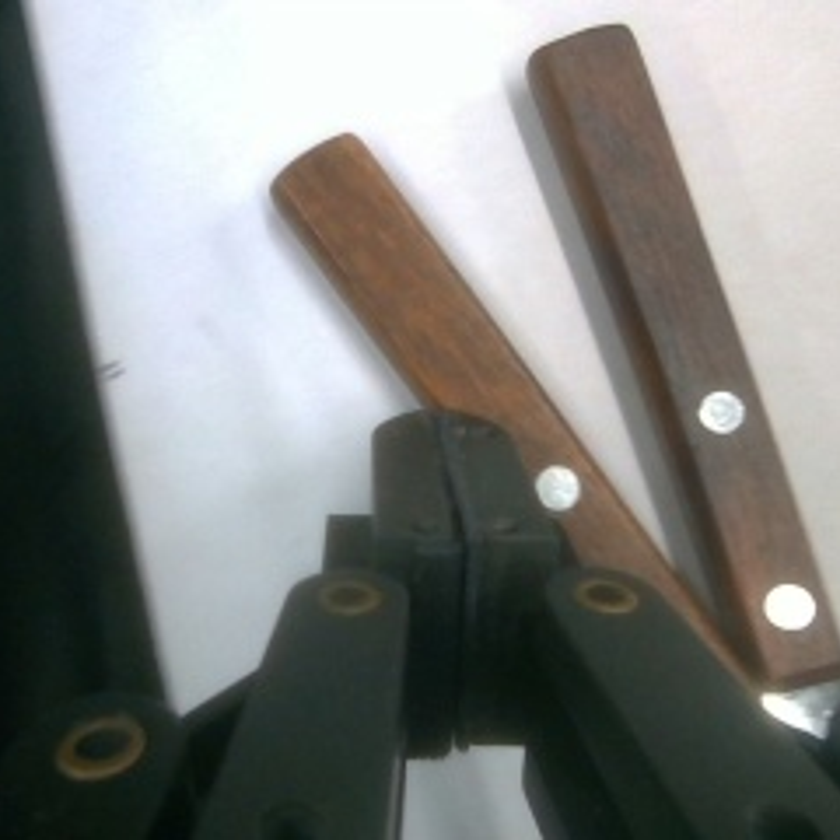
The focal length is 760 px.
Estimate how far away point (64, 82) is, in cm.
12.8
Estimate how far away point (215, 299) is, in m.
0.120
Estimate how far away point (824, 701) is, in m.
0.101
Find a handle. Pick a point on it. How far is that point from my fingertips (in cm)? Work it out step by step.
Where the fingertips would meet: at (426, 465), depth: about 11.2 cm
Handle: at (586, 71), depth: about 11.2 cm
Forward = object depth - fingertip depth = 11.2 - 11.2 = 0.0 cm
Right of the fingertips: about 2.4 cm
Down from the fingertips: about -5.8 cm
Distance = sqrt(forward^2 + right^2 + down^2) = sqrt(0.0^2 + 2.4^2 + (-5.8)^2) = 6.3 cm
